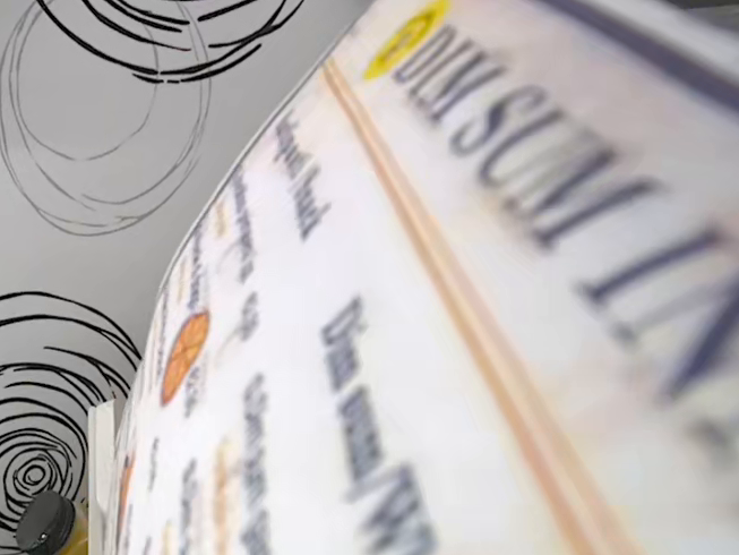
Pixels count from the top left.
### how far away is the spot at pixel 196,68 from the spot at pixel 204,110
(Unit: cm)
Somewhere around 3.3 centimetres.

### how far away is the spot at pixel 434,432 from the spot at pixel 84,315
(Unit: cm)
Somewhere around 62.2 centimetres.

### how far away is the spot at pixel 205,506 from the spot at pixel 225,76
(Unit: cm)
Somewhere around 64.7 centimetres.

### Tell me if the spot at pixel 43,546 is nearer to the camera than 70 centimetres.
yep

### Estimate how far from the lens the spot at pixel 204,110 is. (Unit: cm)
It's about 68.4 centimetres away.

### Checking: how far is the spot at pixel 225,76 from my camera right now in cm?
Around 69.3 centimetres.

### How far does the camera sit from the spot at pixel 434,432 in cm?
That's 6.9 centimetres.

